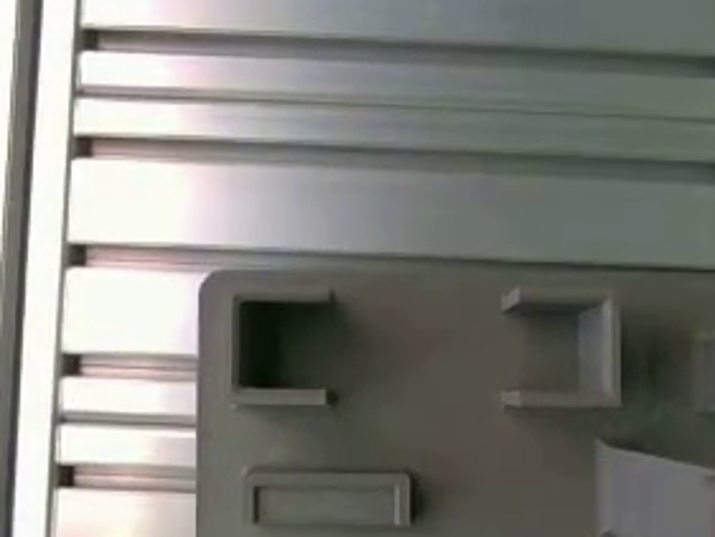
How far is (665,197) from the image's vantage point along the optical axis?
0.366 meters

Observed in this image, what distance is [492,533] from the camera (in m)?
0.348

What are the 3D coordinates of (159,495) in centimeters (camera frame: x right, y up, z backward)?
(-7.1, -8.1, -35.7)

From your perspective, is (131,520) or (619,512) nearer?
(619,512)

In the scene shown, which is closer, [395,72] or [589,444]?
[589,444]

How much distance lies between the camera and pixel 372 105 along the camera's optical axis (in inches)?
14.68

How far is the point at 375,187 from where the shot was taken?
0.369 m

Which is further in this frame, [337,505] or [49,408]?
[49,408]

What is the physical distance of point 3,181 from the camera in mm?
369

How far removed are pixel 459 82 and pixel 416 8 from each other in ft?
0.104

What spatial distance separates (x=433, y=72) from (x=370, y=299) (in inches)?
3.43

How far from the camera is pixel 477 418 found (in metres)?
0.352

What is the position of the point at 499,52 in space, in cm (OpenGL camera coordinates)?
(5.2, 7.9, -37.4)

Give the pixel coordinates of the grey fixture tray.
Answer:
(683, 525)

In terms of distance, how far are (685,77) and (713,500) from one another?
0.202 meters

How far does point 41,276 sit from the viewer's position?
366mm

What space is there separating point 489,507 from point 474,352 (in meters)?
0.055

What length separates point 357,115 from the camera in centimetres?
37.2
